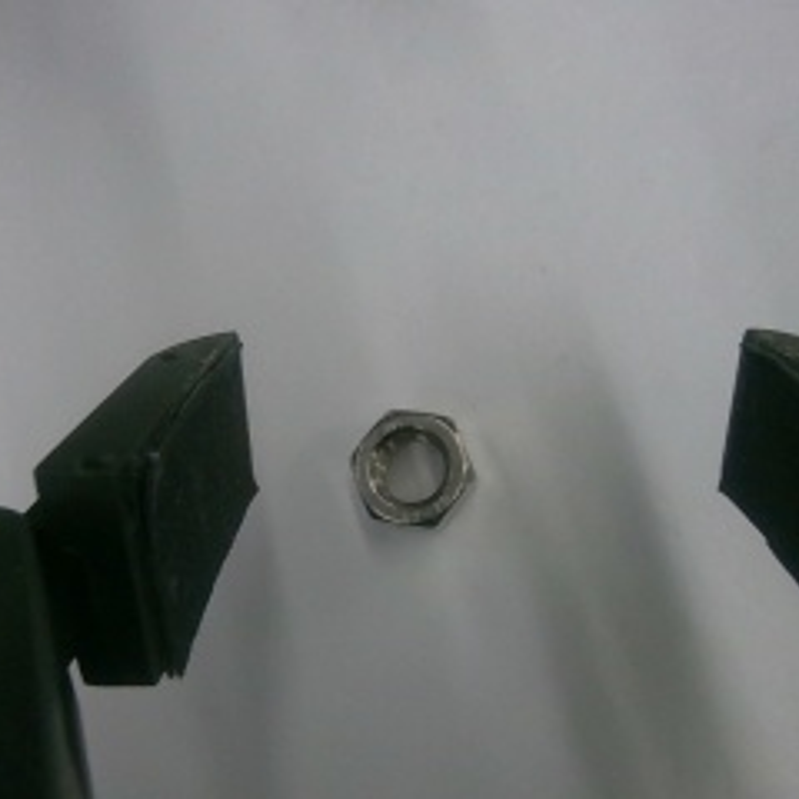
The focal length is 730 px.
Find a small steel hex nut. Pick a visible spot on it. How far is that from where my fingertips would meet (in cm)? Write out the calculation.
Where the fingertips would meet: pixel (495, 441), depth ≈ 11.2 cm
Small steel hex nut: pixel (407, 424), depth ≈ 13.3 cm
Ahead = object depth − fingertip depth = 13.3 − 11.2 = 2.1 cm
Right of the fingertips ≈ -1.4 cm
Down from the fingertips ≈ -0.2 cm
Distance = √(ahead² + right² + down²) = √(2.1² + (-1.4)² + (-0.2)²) = 2.5 cm
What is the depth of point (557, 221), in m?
0.153
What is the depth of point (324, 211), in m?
0.158
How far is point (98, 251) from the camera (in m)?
0.161
